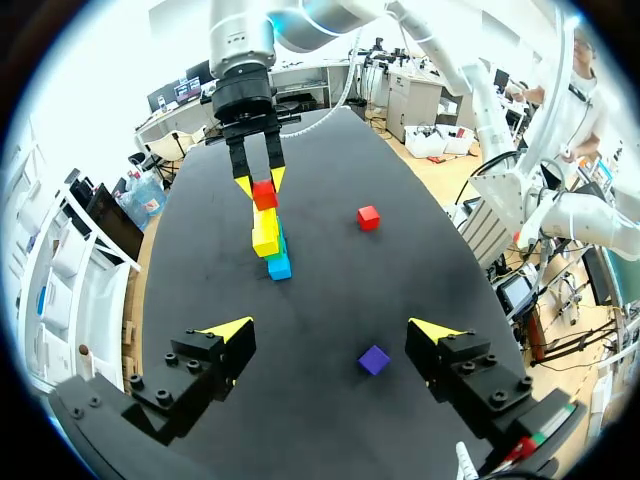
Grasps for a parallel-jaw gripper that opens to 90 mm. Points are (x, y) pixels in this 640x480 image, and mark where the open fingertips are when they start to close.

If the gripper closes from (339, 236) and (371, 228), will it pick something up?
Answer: No

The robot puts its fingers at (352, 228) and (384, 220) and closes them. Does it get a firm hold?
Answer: Yes

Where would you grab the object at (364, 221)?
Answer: [[350, 225], [382, 216]]

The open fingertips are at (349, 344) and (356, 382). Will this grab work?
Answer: No

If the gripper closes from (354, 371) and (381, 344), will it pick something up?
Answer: Yes

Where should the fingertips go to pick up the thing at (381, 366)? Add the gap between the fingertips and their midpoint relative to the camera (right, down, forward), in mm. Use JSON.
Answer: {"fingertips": [[358, 374], [384, 347]], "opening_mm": 53, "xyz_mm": [58, 159, 253]}

